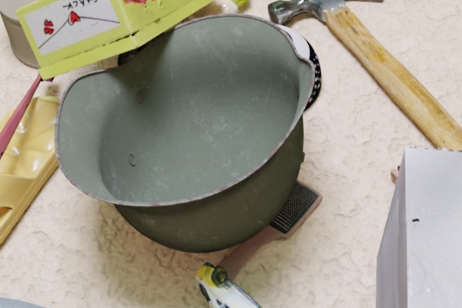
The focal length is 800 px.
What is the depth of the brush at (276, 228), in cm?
75.6
